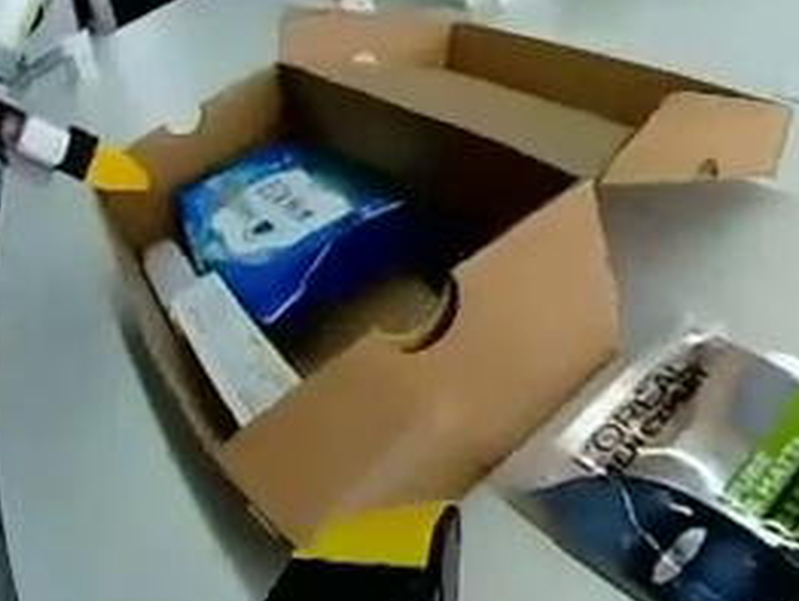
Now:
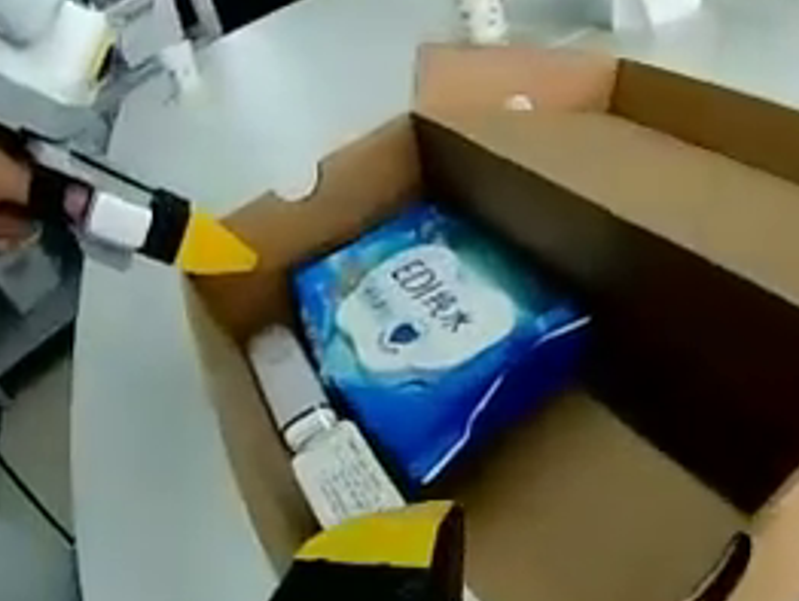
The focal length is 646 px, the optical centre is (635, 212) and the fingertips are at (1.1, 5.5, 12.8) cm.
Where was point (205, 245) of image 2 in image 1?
[110, 168]
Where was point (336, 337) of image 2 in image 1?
[211, 238]
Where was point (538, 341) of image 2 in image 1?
[361, 219]
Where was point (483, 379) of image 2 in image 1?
[316, 248]
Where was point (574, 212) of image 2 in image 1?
[390, 118]
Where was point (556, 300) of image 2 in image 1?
[380, 194]
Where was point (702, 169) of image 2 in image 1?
[519, 102]
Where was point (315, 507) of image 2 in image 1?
[188, 336]
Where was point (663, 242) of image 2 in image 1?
[445, 127]
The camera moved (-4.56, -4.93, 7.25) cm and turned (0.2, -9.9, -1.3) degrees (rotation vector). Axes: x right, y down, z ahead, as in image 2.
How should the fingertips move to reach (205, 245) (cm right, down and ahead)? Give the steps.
Match in image 1: (110, 168)
Lens distortion: too large to triangulate
Estimated depth ≈ 26.9 cm
Right of the camera ≈ -21.3 cm
Down from the camera ≈ 1.7 cm
From the fingertips = (right, down, depth) − fingertips = (-21.3, 1.7, 26.9) − (1.1, 5.5, 12.8) = (-22.4, -3.8, 14.1) cm
Between the fingers? no
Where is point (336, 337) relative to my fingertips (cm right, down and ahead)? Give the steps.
Match in image 1: (211, 238)
Lens distortion: too large to triangulate
Estimated depth ≈ 28.2 cm
Right of the camera ≈ -14.3 cm
Down from the camera ≈ 6.0 cm
From the fingertips = (right, down, depth) − fingertips = (-14.3, 6.0, 28.2) − (1.1, 5.5, 12.8) = (-15.4, 0.5, 15.4) cm
Between the fingers? no
